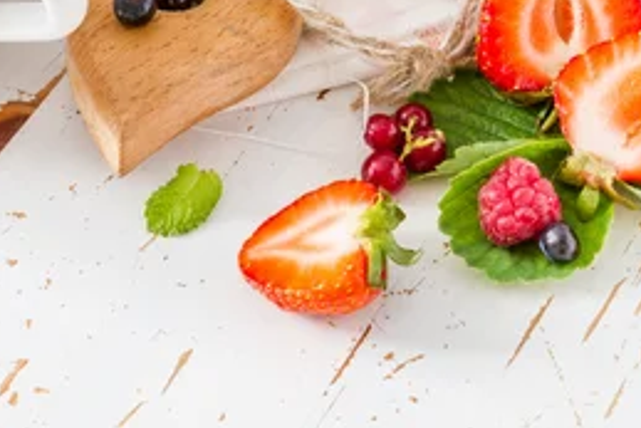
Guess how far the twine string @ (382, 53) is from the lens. Approx. 65.5 cm.
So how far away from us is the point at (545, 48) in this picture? Approx. 64.9 cm.
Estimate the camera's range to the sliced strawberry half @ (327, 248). Approx. 61.7 cm.
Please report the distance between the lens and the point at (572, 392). Approx. 61.5 cm.
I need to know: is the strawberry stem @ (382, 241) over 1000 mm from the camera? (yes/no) No.
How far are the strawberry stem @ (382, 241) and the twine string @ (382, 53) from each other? Approx. 6.3 cm.
